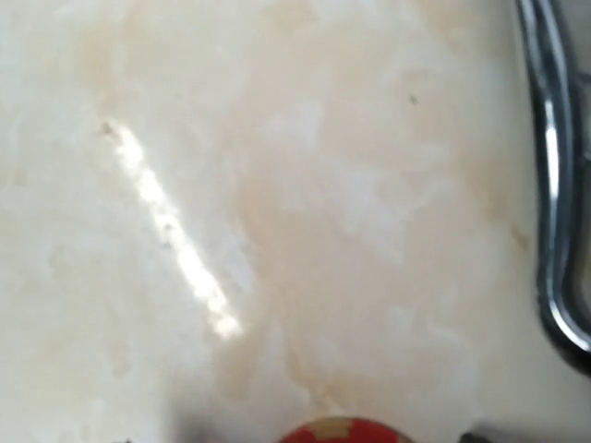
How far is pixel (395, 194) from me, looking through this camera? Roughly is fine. 10 centimeters
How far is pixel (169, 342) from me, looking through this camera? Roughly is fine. 11 centimeters
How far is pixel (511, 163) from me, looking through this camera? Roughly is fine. 9 centimeters
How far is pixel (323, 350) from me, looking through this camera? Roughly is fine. 10 centimeters
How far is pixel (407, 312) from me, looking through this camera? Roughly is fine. 10 centimeters
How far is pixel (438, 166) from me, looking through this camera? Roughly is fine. 10 centimeters
